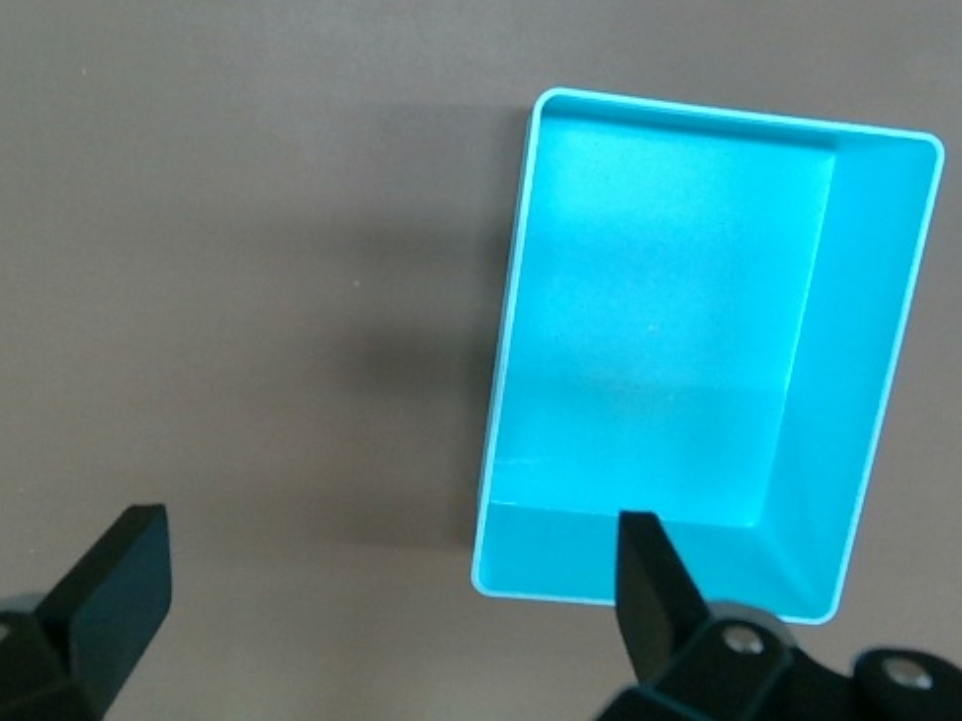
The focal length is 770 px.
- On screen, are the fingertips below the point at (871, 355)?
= yes
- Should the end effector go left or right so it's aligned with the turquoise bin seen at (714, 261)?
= right
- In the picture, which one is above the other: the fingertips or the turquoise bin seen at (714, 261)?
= the turquoise bin seen at (714, 261)
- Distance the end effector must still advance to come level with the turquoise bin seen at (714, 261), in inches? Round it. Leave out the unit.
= 15
